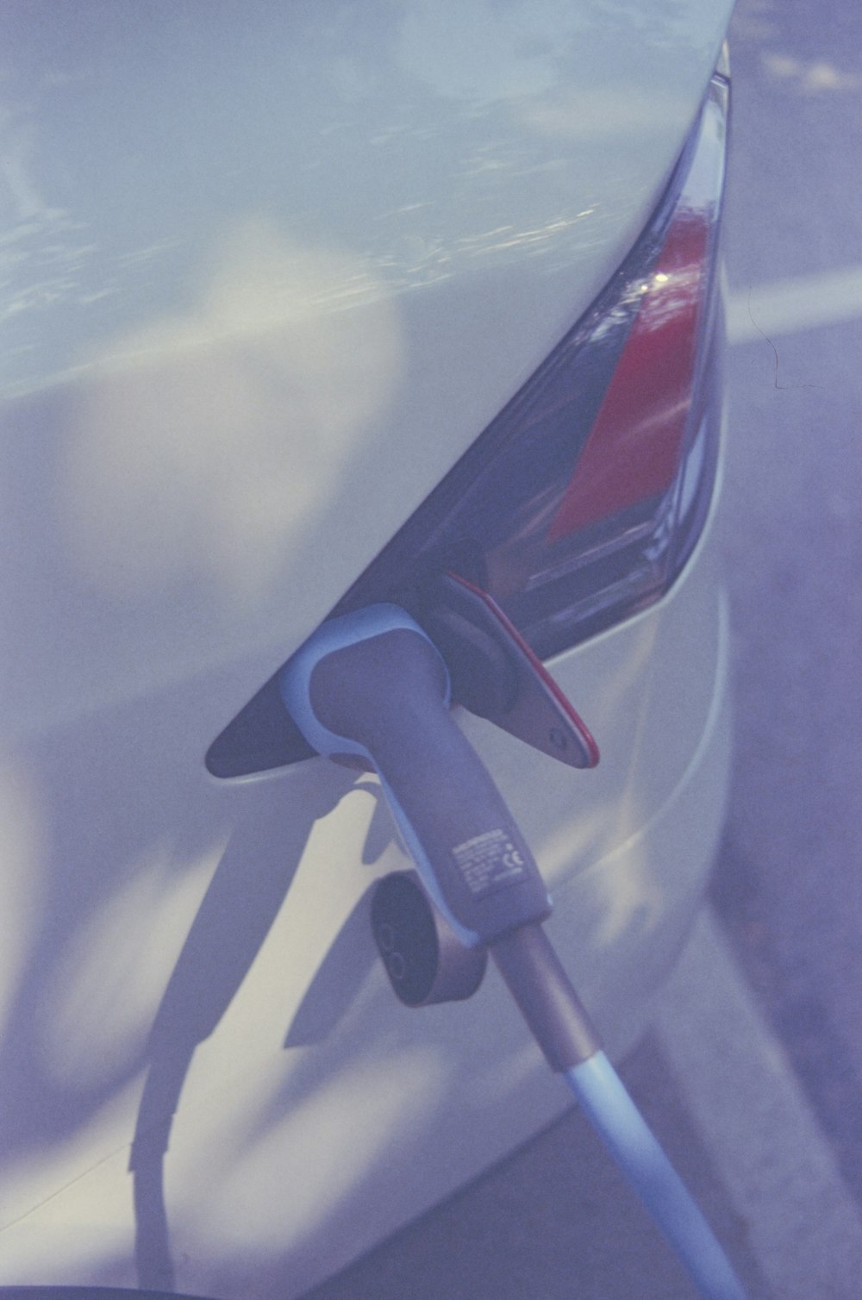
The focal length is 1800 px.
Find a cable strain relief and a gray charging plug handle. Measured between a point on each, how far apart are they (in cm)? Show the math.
Cable strain relief: pixel (546, 997), depth ≈ 74.7 cm
Gray charging plug handle: pixel (431, 782), depth ≈ 76.3 cm
Difference across the image ≈ 10.1 cm
Depth difference = 76.3 - 74.7 = 1.6 cm
Distance = √(difference across the image² + depth difference²) = √(10.1² + 1.6²) = 10.2 cm
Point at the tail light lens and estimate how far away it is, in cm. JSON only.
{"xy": [576, 458], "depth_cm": 81.9}
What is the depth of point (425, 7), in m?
0.88
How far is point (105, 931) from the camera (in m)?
0.77
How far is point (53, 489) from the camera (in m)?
0.71
